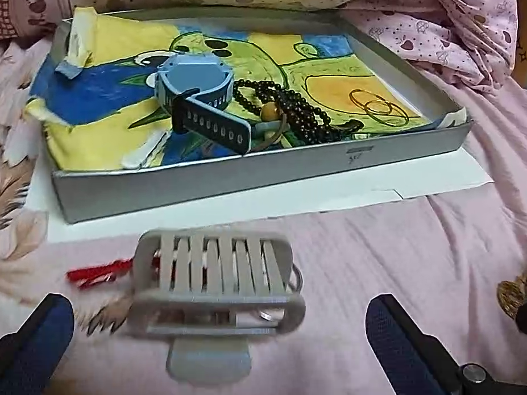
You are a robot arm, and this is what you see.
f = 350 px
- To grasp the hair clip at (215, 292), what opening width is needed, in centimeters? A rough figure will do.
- Edge to edge, the hair clip at (215, 292) spans 6 centimeters.
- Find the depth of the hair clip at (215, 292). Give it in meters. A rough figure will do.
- From where the picture was taken, the hair clip at (215, 292) is about 0.10 meters away.
